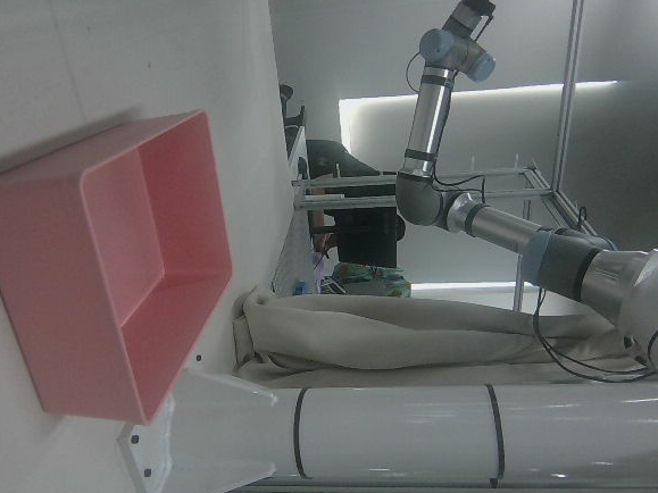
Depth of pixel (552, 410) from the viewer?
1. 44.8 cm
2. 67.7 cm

2

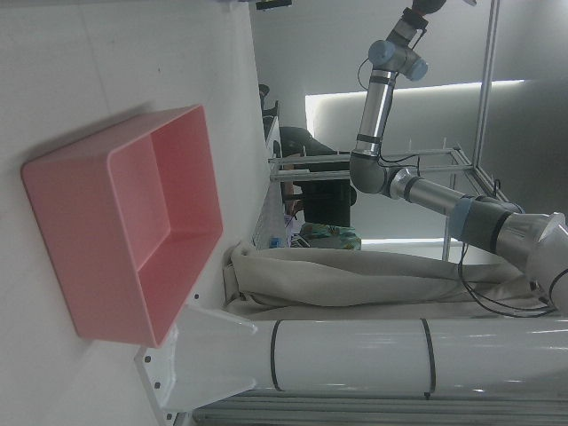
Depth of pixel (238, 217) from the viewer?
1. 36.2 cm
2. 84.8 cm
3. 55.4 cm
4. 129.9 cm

4

